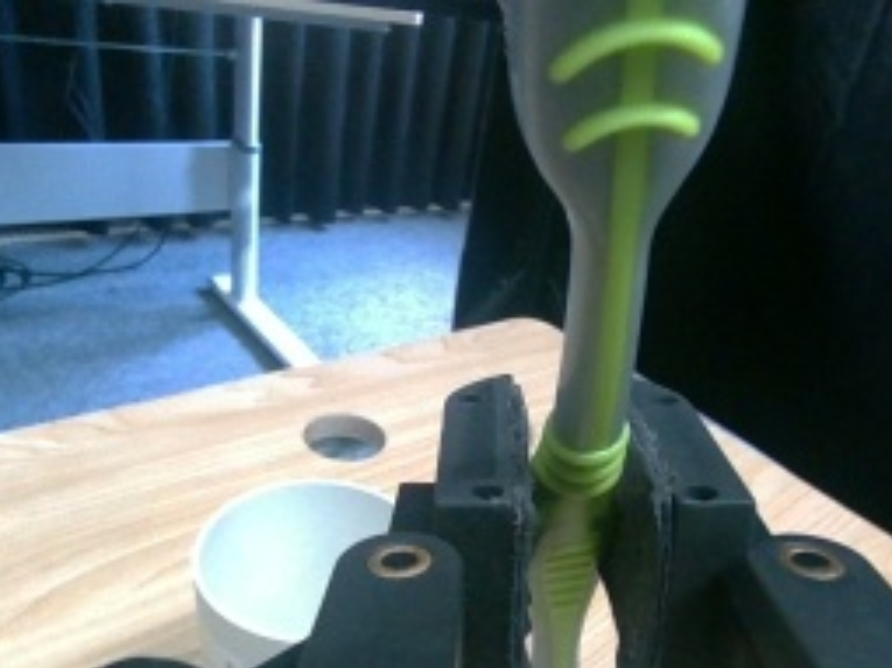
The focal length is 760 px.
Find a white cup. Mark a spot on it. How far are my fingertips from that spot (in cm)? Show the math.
Where the fingertips would meet: pixel (554, 470), depth ≈ 11.4 cm
White cup: pixel (274, 536), depth ≈ 27.3 cm
Ahead = object depth - fingertip depth = 27.3 - 11.4 = 15.9 cm
Right of the fingertips ≈ -8.7 cm
Down from the fingertips ≈ 3.4 cm
Straight-line distance = sqrt(ahead^2 + right^2 + down^2) = sqrt(15.9^2 + (-8.7)^2 + 3.4^2) = 18.4 cm
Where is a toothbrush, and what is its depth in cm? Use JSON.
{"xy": [620, 61], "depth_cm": 6.4}
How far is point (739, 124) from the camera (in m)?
1.249
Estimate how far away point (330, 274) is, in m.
2.164
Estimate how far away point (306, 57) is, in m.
2.211
